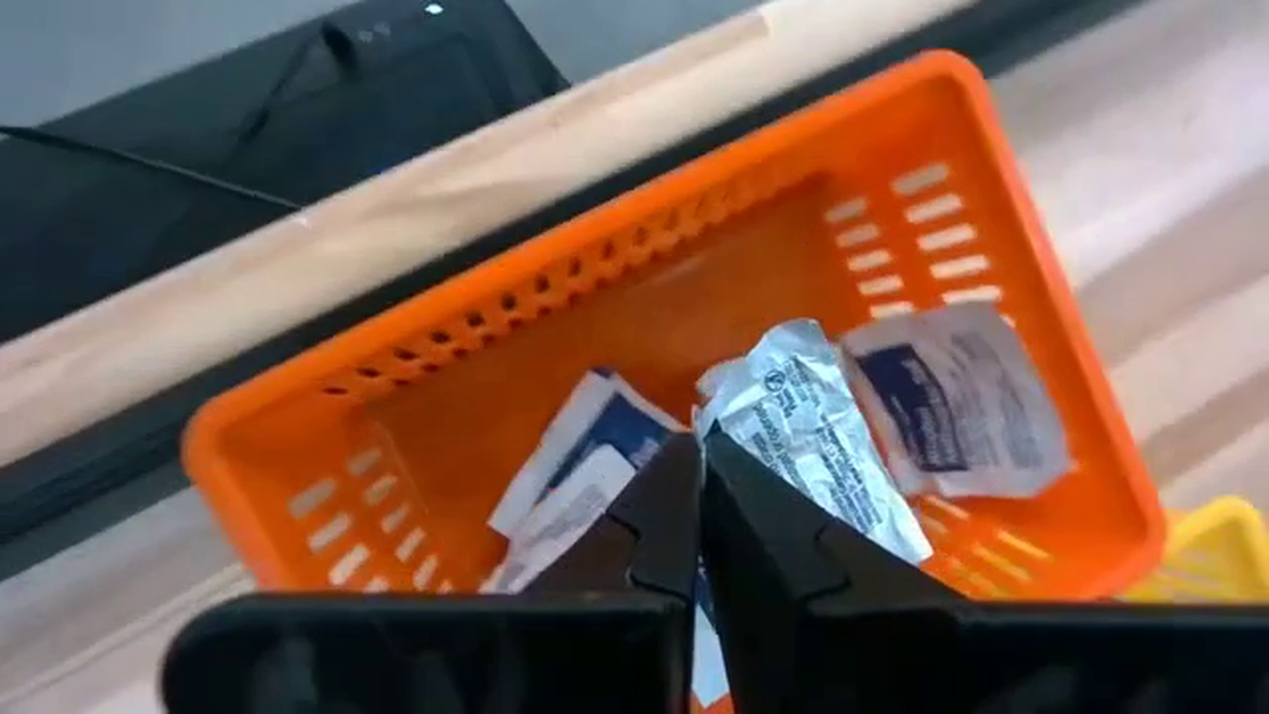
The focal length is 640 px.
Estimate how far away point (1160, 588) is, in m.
0.163
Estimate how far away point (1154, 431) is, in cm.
20.3
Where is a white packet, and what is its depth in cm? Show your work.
Position in the image: (948, 387)
Endpoints: (917, 314), (999, 497)
Span in pixels = √((999 - 917)² + (497 - 314)²) = 201 px
Real span ≈ 4.8 cm
Depth = focal length · real span / span in pixels = 640 · 4.8 / 201 = 15.3 cm
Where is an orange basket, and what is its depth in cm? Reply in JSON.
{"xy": [853, 219], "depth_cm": 16.2}
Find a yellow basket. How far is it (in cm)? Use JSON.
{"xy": [1214, 572], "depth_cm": 15.0}
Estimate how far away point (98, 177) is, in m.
0.448
